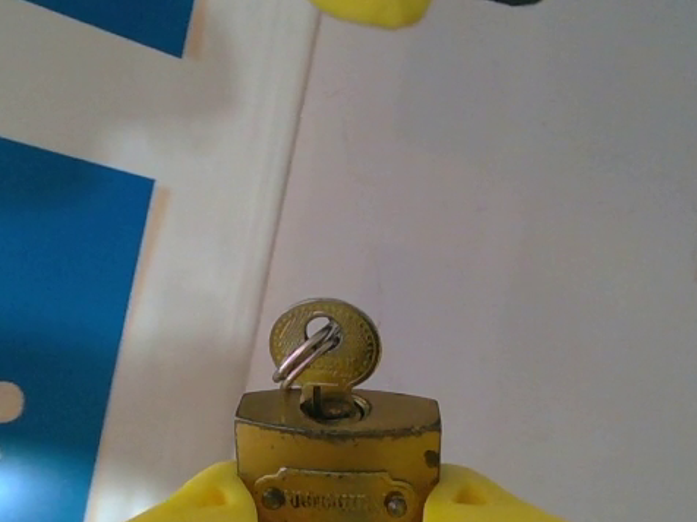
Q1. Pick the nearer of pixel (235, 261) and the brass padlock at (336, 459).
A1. the brass padlock at (336, 459)

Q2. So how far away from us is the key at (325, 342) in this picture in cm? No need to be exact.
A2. 8 cm

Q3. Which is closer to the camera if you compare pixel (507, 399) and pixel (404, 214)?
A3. pixel (507, 399)

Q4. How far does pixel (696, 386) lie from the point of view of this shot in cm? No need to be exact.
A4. 20 cm

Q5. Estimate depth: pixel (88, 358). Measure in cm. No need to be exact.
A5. 52 cm

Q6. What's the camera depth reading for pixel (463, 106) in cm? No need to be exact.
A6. 36 cm

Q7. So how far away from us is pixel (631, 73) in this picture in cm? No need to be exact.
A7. 25 cm

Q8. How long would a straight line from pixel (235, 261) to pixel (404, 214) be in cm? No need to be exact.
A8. 25 cm

